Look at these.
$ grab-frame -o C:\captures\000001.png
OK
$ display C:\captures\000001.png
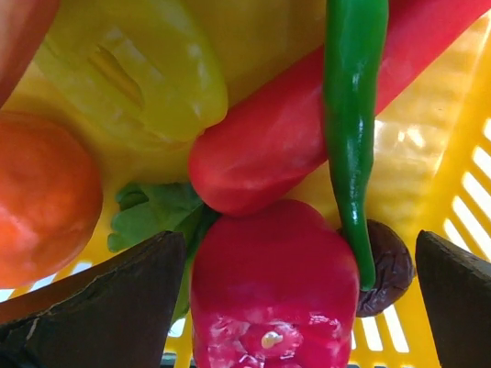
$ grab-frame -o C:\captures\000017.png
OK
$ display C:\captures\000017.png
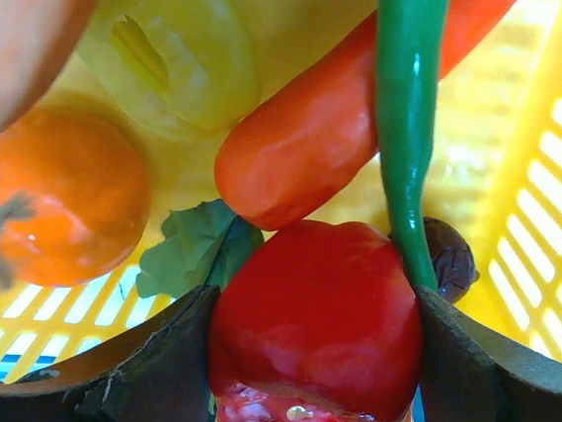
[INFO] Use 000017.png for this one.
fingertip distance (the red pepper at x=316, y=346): 4.4 centimeters
